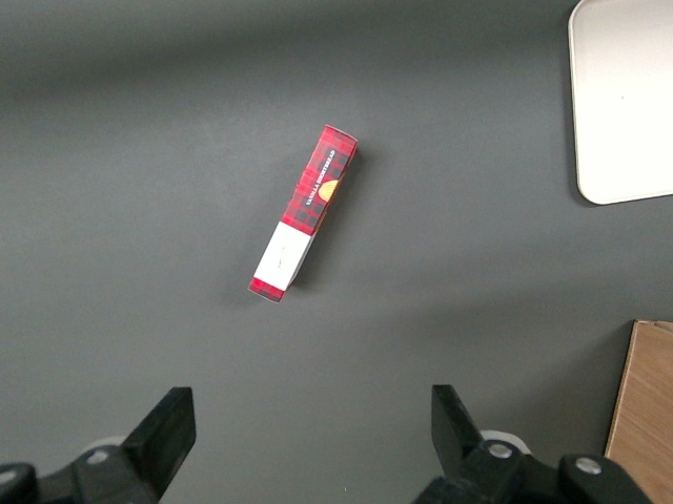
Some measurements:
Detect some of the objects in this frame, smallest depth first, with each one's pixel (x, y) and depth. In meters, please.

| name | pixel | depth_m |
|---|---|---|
| red plaid box | [291, 240] | 0.466 |
| white tray | [621, 50] | 0.509 |

